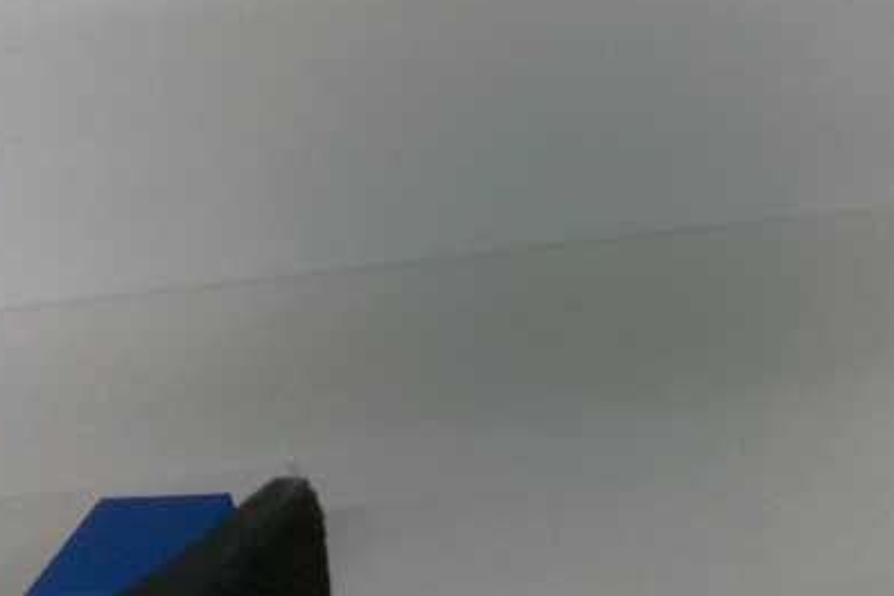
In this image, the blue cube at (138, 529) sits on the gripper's left.
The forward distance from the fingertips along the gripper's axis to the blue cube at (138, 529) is 20.1 cm.
